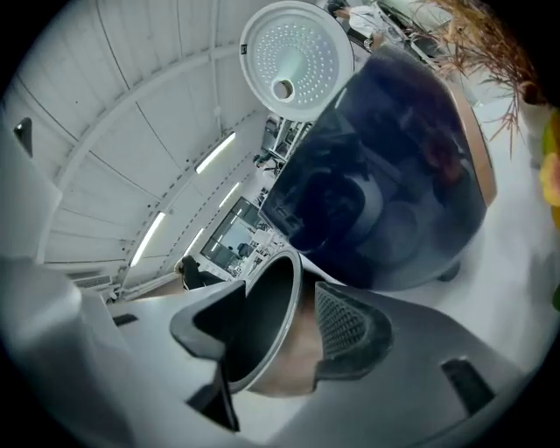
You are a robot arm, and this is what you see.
> Along the viewing direction, how far away is the spot at 244,121? (Unit: metres) Reply in plain English.
2.91 metres.
> Compute the depth of the spot at 283,123 in camera coordinates. (Unit: metres) Reply in plain English.
I'd say 2.67 metres.
> Could you tell me how far apart the spot at 251,102 and the spot at 221,225 really are? (Unit: metres) Reply in plain English.
About 4.31 metres, straight-line.
> How far into the scene is the spot at 227,107, counting from the camera? (Unit: metres) Reply in plain English.
Around 2.10 metres.
> What's the z-distance of the spot at 200,116 from the camera? (Unit: metres) Reply in plain English.
Estimated at 1.74 metres.
